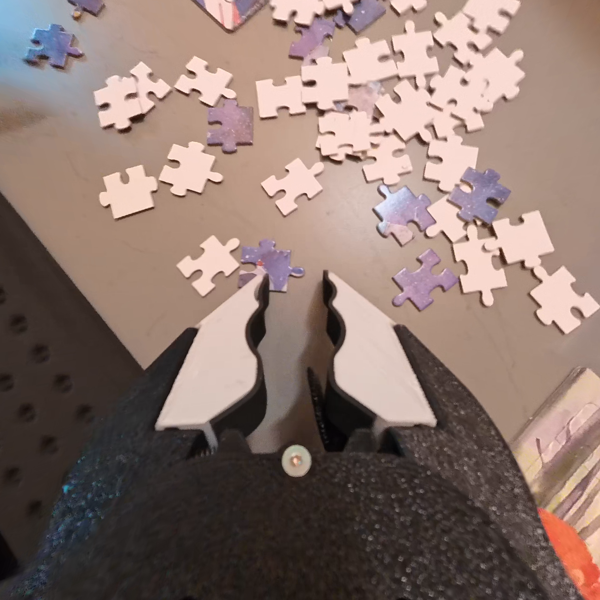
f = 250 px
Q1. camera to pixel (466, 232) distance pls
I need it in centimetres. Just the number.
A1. 16.1

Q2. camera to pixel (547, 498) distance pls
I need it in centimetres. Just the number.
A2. 14.2

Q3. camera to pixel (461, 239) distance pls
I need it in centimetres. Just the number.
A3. 16.2

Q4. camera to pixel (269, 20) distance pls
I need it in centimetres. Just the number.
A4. 18.2

